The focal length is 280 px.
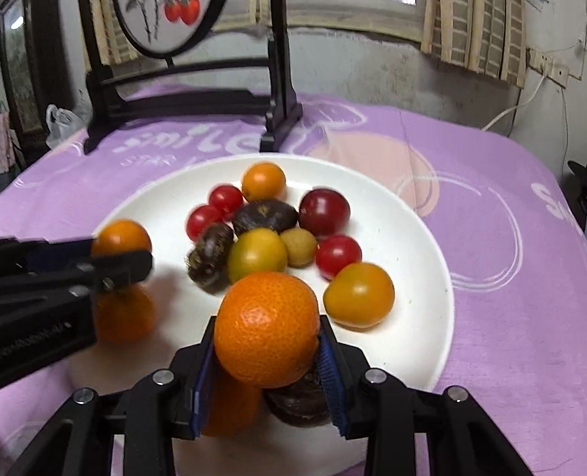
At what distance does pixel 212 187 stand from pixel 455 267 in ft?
0.722

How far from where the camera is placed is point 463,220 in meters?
0.229

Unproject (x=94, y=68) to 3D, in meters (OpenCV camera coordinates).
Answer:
(-0.340, -0.309, 0.334)

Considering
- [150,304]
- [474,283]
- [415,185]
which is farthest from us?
[415,185]

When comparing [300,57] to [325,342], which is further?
[300,57]

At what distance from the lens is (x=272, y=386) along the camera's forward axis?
0.095 meters

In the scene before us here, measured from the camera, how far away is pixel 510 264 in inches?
7.52

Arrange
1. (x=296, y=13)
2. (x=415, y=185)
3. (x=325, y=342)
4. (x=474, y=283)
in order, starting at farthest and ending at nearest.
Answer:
(x=296, y=13)
(x=415, y=185)
(x=474, y=283)
(x=325, y=342)

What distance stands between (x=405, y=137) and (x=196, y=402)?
0.364 m

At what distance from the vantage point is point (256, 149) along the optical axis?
33.2 centimetres

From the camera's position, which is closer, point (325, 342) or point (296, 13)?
point (325, 342)

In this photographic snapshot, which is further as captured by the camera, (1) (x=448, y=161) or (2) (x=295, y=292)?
(1) (x=448, y=161)

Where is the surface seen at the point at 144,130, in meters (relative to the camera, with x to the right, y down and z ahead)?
(-0.250, -0.188, 0.407)

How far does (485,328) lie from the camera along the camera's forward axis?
0.156m

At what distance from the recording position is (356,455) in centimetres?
8.9

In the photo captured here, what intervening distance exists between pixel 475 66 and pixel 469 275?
68.8cm

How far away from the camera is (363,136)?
333 mm

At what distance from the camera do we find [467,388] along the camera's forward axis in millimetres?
130

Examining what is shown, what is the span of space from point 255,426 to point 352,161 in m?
0.262

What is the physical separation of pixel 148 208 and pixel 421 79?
924mm

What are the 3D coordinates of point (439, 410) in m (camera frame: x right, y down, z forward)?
(0.045, 0.050, 0.064)

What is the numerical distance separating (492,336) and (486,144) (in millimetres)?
325

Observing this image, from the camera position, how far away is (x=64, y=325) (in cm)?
5.8
